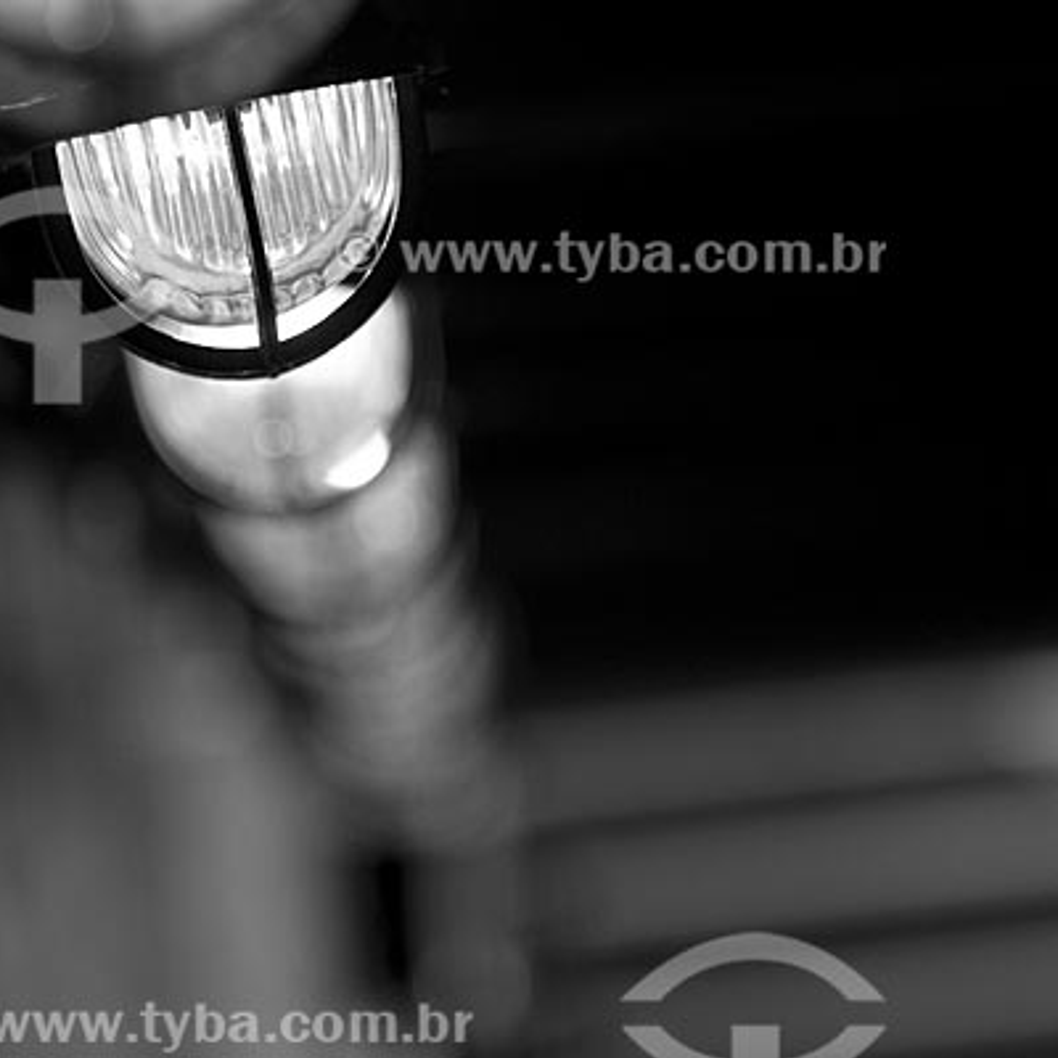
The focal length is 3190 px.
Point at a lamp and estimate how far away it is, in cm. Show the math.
Location: (244, 223)
Opposite edges: (64, 265), (416, 178)
Span in pixels = sqrt((416 - 64)^2 + (265 - 178)^2) = 363 px
True span ≈ 11.0 cm
Distance = focal length * true span / span in pixels = 3190 * 11.0 / 363 = 96.7 cm
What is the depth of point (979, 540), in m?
1.257
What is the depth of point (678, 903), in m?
1.248
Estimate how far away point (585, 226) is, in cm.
125.5
